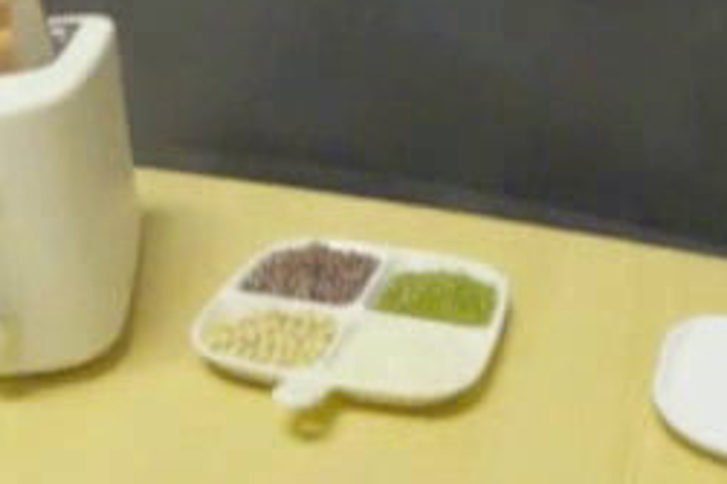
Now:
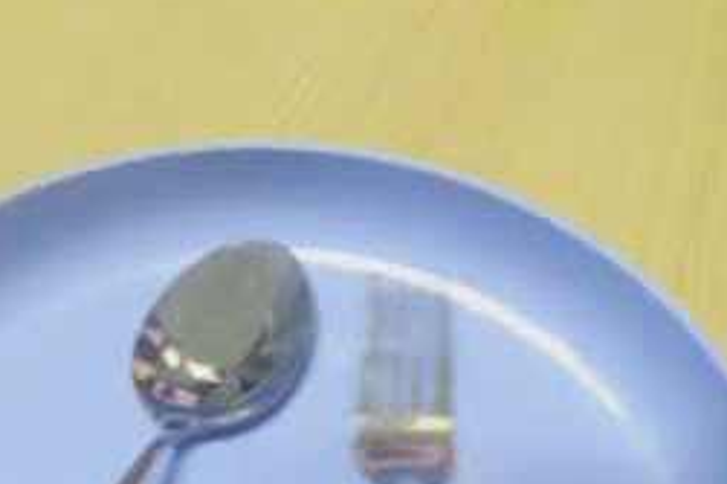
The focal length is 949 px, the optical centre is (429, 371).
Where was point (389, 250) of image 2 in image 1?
out of view
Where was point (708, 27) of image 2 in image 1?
[599, 464]
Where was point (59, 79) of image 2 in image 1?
out of view
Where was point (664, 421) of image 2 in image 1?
out of view
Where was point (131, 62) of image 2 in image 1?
out of view
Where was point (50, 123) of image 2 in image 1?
out of view
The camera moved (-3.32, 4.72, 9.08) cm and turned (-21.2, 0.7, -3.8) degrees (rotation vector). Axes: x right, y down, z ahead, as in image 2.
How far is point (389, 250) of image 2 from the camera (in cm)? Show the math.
In image 1: out of view, so can't triangulate
Depth ≈ 23.4 cm
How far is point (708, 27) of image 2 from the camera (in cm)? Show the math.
In image 1: (599, 464)
Lens distortion: too large to triangulate
Depth ≈ 34.1 cm
